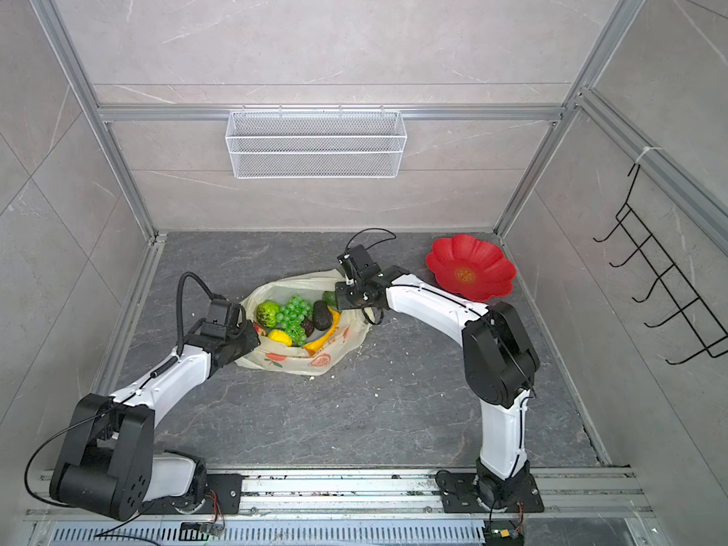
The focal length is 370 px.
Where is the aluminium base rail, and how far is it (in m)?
(229, 508), 0.729 m
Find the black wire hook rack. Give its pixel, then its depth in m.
(717, 341), 0.589 m
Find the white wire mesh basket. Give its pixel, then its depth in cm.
(254, 150), 95.5 cm
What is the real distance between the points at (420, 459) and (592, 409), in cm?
46.1
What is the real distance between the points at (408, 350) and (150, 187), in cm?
89.4
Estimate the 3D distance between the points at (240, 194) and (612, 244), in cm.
98.0
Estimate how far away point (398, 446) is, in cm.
81.1
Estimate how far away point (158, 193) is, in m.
1.148
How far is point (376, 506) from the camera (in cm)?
74.3
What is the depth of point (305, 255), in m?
1.172
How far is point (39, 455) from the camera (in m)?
0.402
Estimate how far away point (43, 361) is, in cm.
77.8
